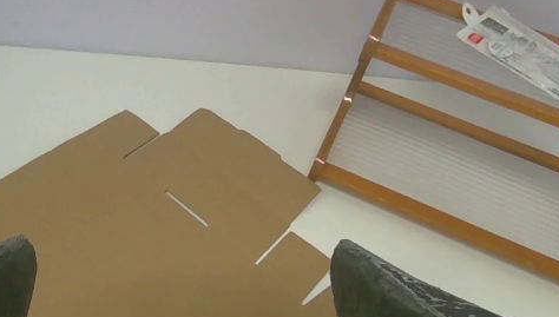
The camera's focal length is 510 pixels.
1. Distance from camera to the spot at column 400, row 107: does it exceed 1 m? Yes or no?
No
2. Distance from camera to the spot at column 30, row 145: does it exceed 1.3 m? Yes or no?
No
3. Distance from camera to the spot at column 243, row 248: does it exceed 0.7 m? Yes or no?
No
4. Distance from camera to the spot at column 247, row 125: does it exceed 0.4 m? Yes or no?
Yes
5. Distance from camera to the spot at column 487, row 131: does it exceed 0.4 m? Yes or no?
Yes
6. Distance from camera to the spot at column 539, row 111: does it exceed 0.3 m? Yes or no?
Yes
